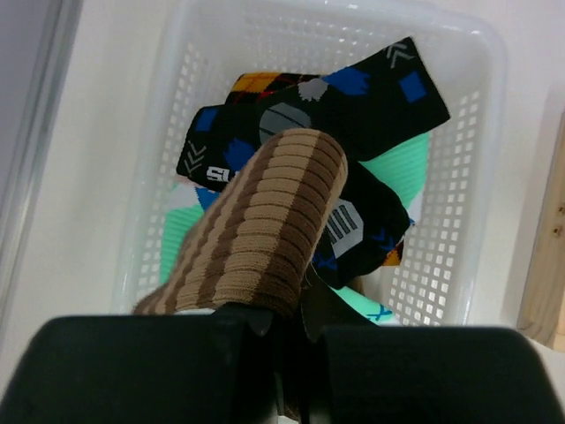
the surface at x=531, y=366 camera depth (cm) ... 3.1
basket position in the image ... x=477, y=63
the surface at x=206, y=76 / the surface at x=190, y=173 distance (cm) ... 9.4
